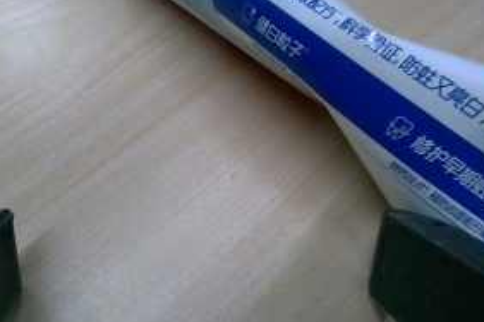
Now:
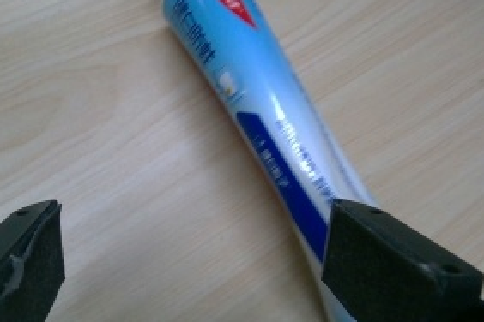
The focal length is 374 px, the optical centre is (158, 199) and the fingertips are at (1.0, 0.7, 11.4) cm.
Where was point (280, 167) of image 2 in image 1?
[286, 31]
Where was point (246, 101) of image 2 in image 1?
out of view
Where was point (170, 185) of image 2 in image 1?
[151, 125]
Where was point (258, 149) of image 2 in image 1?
[248, 26]
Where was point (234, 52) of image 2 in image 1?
out of view
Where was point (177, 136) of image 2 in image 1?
[152, 71]
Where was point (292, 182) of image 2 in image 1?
[311, 42]
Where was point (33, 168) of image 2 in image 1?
out of view
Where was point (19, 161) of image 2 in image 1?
out of view
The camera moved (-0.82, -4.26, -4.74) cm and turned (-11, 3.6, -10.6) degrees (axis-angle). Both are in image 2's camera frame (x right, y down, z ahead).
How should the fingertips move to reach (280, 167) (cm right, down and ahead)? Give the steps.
Match in image 1: (286, 31)
Lens distortion: small
Corrected for the turn = (286, 31) rotated by (11, -3.6, 10.6) degrees = (310, -31)
Disparity in y = -31 − 167 = -198 px
Pixels from centre = -31 − 199 = -230 px
Depth = (focal length × move down − pixels from centre × move ahead) ÷ disparity = (374 × (-4.26) − (-230) × (-4.74)) ÷ (-198) = (-1593.24 − 1090.2) ÷ (-198) = -2683.44 ÷ (-198) = 13.6 cm
Right of the camera = (x − centre x) × depth ÷ focal length = (280 − 158) × 13.6 ÷ 374 = 4.4 cm
Down from the camera = (y − centre y) × depth ÷ focal length = (167 − 199) × 13.6 ÷ 374 = -1.2 cm
From the fingertips = (right, down, depth) − fingertips = (4.4, -1.2, 13.6) − (1.0, 0.7, 11.4) = (3.4, -1.9, 2.2) cm
Between the fingers? no
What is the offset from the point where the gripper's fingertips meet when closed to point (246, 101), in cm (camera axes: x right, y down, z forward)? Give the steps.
Match in image 1: out of view, so can't triangulate
Depth ≈ 13.7 cm
Right of the camera = (x − centre x) × depth ÷ focal length = (246 − 158) × 13.7 ÷ 374 = 3.2 cm
Down from the camera = (y − centre y) × depth ÷ focal length = (101 − 199) × 13.7 ÷ 374 = -3.6 cm
From the fingertips = (right, down, depth) − fingertips = (3.2, -3.6, 13.7) − (1.0, 0.7, 11.4) = (2.2, -4.3, 2.3) cm
Between the fingers? no
